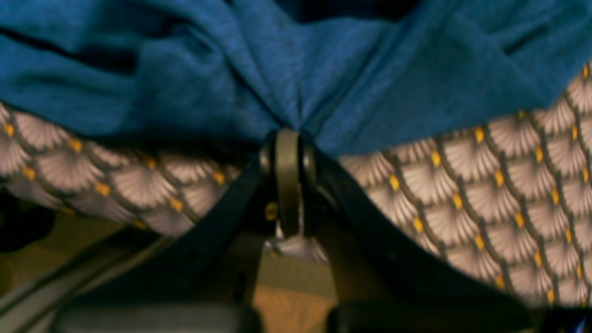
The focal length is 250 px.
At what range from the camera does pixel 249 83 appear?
0.115 meters

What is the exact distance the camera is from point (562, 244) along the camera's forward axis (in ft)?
0.487

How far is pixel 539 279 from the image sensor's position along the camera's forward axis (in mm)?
149

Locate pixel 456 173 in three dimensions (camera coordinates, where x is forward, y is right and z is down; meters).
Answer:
(0.142, 0.090, 0.003)

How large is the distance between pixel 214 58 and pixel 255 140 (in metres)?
0.041

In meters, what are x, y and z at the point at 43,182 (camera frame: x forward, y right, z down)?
(0.133, -0.135, 0.008)

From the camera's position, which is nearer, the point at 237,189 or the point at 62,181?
the point at 237,189

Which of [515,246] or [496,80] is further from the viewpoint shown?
[515,246]

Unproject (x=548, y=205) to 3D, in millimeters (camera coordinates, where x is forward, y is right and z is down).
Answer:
(146, 147, 22)

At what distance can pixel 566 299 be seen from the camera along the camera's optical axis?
0.495 ft

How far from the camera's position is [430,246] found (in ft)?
0.476

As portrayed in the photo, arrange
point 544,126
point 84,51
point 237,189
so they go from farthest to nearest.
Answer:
point 544,126
point 84,51
point 237,189

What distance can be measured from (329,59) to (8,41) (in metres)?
0.151

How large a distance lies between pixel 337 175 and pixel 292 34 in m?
0.075

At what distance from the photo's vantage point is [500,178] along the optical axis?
0.143 m

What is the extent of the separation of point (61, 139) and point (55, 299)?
16.4 cm

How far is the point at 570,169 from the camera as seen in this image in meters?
0.144

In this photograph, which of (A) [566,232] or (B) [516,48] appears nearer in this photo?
(B) [516,48]

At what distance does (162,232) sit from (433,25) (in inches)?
6.94

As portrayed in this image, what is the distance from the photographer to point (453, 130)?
0.131 m

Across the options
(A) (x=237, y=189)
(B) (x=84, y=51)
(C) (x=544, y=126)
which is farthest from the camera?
(C) (x=544, y=126)

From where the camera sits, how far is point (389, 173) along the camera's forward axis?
141 millimetres

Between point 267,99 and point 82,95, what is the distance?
8.8cm
